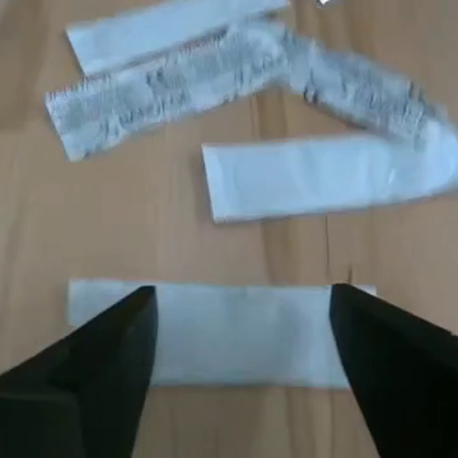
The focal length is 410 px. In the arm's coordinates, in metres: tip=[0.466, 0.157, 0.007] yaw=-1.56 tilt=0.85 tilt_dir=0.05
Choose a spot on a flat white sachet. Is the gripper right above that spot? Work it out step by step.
Flat white sachet: pixel (223, 333)
Spot straight below the gripper: (248, 311)
Error right in the image: about -0.007 m
Error up in the image: about -0.007 m
Image right, in the arm's axes = (cos(yaw), sin(yaw)) = (cos(-1.56), sin(-1.56)) = (0.011, -1.000)
Image up, in the arm's axes = (-sin(yaw), cos(yaw)) = (1.000, 0.011)
Move = error right * image right + error up * image up = -0.007 * (0.011, -1.000) + (-0.007) * (1.000, 0.011) = (-0.007, 0.007) m
New position = tip + move = (0.466, 0.157) + (-0.007, 0.007) = (0.459, 0.164) m
Distance to move = sqrt((-0.007)^2 + 0.007^2) = 0.010 m
Lined up (within 0.02 m)? 0.010 < 0.02, so yes
